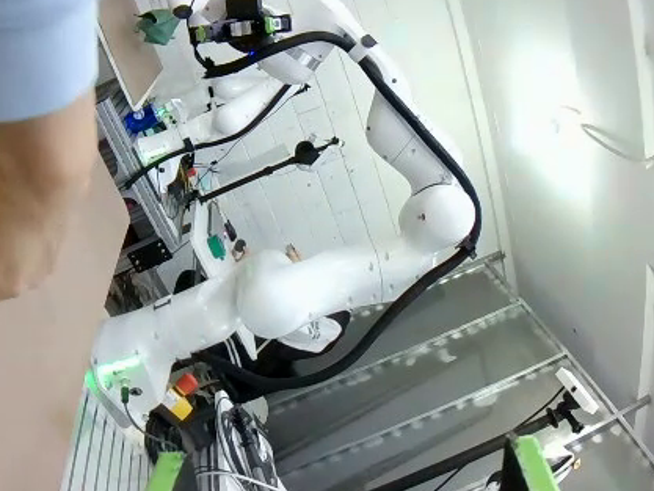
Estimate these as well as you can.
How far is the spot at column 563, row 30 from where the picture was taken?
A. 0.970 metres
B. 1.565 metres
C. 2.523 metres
C
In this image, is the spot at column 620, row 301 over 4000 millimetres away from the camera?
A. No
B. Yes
A
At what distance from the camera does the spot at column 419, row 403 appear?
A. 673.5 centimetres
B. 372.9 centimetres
B
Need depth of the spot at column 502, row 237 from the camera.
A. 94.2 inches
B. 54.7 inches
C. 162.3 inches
C
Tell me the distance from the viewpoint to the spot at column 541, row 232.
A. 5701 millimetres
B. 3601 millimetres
B
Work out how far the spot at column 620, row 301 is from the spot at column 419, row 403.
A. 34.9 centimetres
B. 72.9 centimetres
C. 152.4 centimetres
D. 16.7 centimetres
C
